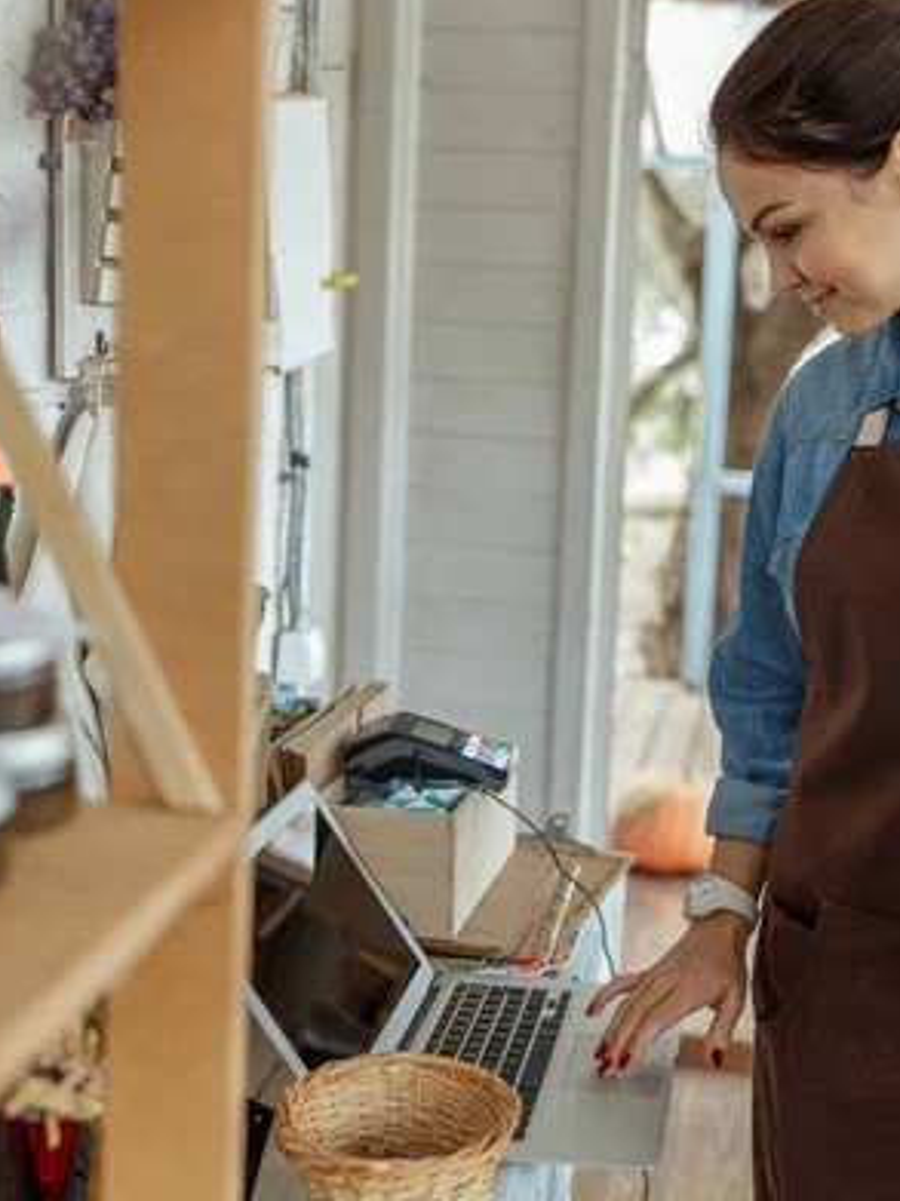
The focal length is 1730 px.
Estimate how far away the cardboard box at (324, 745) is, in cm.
205.7
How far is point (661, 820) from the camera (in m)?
4.559
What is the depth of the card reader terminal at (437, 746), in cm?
210.0
